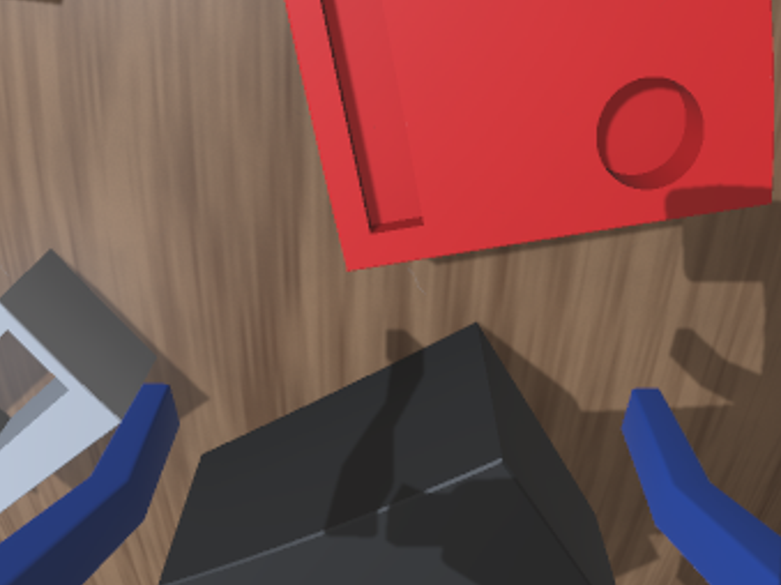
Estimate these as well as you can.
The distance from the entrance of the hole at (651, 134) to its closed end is 1.2 cm.
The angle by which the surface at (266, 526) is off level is 90 degrees.
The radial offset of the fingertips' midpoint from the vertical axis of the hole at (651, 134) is 7.8 cm.
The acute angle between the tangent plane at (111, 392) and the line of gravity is 1 degree.
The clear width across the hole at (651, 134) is 2.9 cm.
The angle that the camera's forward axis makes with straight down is 28 degrees.
